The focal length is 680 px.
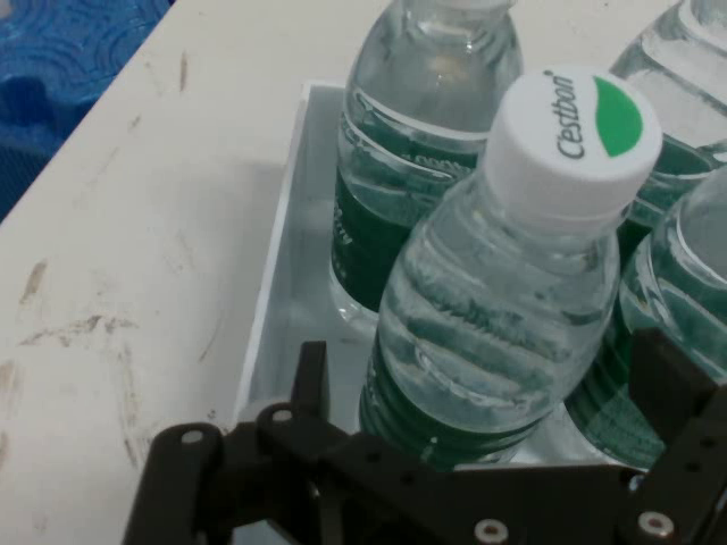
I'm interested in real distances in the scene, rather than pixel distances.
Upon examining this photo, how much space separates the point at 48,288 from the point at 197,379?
0.084 m

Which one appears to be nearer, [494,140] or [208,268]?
[494,140]

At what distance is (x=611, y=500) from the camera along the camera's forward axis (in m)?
0.108

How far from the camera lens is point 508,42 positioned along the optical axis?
0.197m

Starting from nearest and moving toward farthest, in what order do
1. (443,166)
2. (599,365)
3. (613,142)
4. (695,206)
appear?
(613,142) < (695,206) < (443,166) < (599,365)

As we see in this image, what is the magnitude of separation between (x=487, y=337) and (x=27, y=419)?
0.693ft

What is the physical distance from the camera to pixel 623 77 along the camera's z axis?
0.733 ft

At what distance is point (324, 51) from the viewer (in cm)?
42.2

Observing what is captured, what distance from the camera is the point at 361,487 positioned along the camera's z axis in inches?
4.21

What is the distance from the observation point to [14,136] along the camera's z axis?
0.450 metres

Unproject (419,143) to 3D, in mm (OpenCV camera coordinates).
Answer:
(17, -39, 207)

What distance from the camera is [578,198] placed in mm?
126

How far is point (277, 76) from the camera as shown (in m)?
0.406

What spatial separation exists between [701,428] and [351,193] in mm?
144

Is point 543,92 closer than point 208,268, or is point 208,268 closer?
point 543,92

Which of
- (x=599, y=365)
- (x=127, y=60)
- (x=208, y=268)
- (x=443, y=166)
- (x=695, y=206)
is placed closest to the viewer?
(x=695, y=206)

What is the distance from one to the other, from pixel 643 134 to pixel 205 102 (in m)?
0.305

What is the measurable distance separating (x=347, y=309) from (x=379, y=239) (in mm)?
63

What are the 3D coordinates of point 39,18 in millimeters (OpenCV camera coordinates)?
(-213, -166, 455)

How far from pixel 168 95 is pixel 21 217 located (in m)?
0.106

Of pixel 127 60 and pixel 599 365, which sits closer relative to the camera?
pixel 599 365

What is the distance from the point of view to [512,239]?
138 millimetres

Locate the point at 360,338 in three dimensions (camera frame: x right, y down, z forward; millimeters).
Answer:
(-2, 31, 312)
